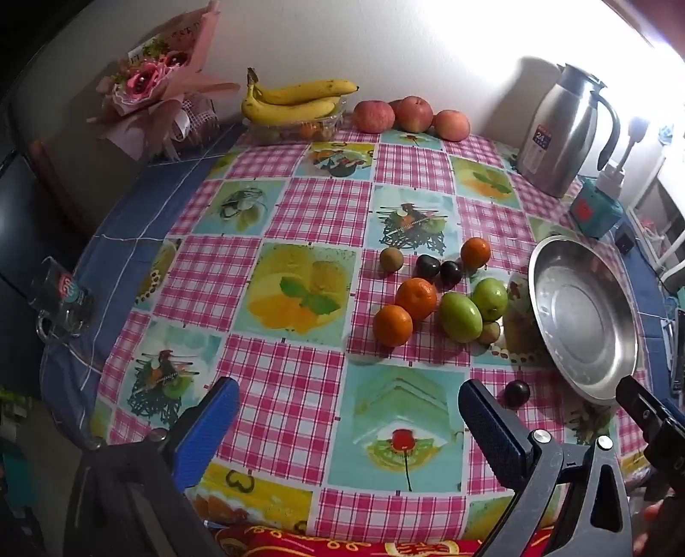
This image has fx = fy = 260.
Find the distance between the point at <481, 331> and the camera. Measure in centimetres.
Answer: ~23.4 centimetres
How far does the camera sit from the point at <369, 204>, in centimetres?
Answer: ~33.6 centimetres
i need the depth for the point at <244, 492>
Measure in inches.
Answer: ~6.7 inches
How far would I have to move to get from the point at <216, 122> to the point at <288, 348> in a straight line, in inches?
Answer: ~23.3 inches
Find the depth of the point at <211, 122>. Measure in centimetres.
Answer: ~44.7 centimetres
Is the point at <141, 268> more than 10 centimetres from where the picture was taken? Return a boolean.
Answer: True
